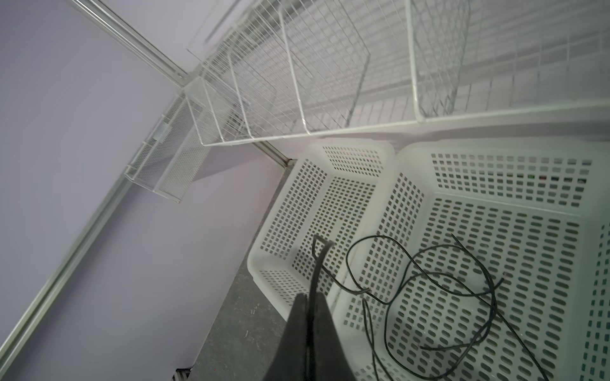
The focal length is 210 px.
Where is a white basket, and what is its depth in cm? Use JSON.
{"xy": [320, 204], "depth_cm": 58.6}
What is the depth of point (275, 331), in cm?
50.4
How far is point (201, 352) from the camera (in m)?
0.639
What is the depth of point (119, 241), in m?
0.548
